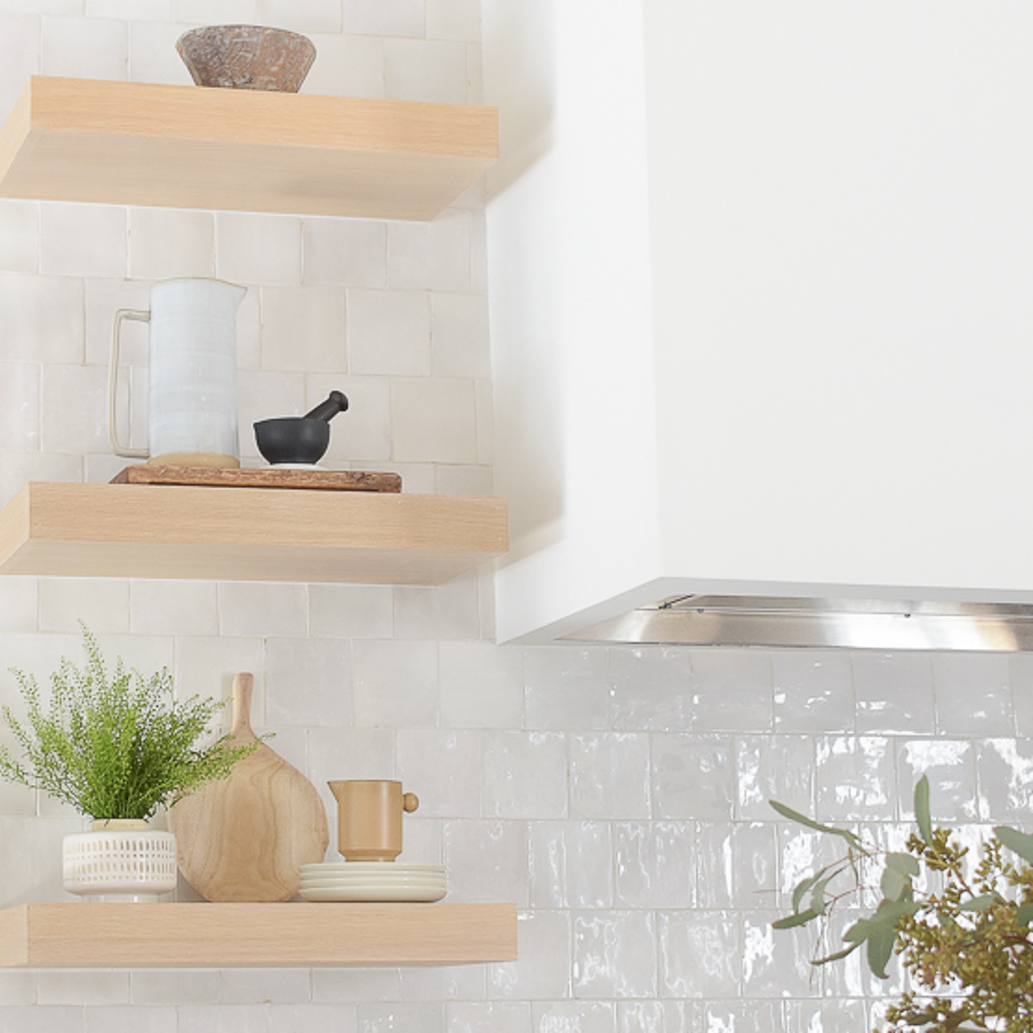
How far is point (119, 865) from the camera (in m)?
2.918
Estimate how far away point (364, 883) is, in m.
3.000
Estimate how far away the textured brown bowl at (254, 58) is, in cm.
315.8
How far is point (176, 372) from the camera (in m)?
3.105
